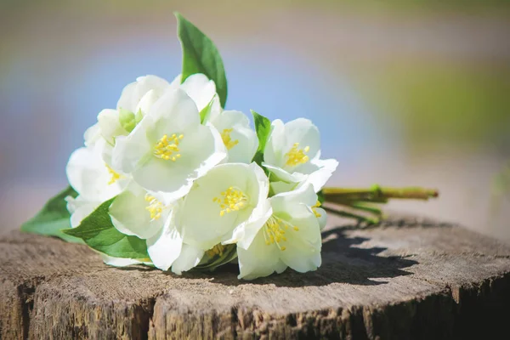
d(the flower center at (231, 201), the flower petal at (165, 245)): 2.9 centimeters.
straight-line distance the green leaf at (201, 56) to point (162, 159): 5.7 centimeters.
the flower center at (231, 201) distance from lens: 27.5 centimeters.
